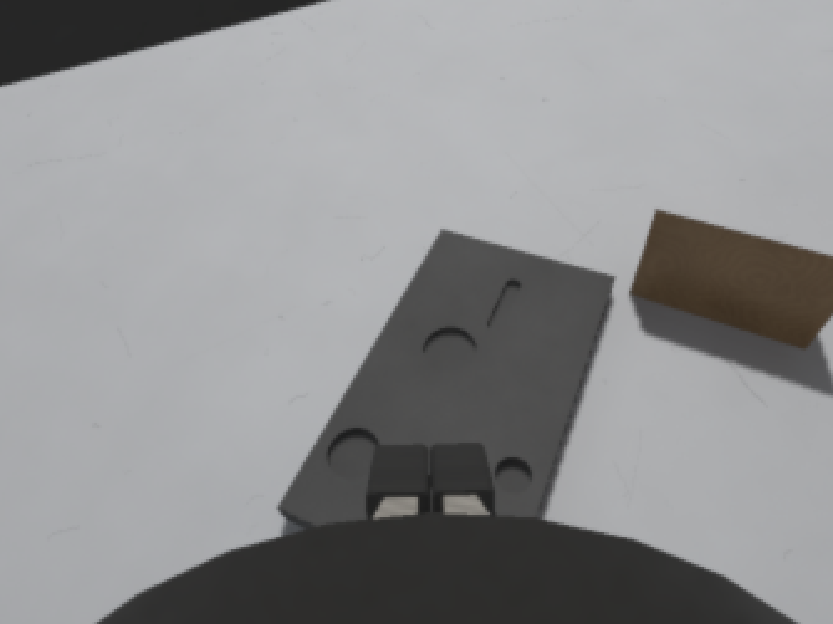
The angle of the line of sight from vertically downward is 36°.
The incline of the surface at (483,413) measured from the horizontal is 0°.
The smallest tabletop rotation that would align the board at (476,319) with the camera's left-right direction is 65°.
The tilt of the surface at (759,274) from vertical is 0°.
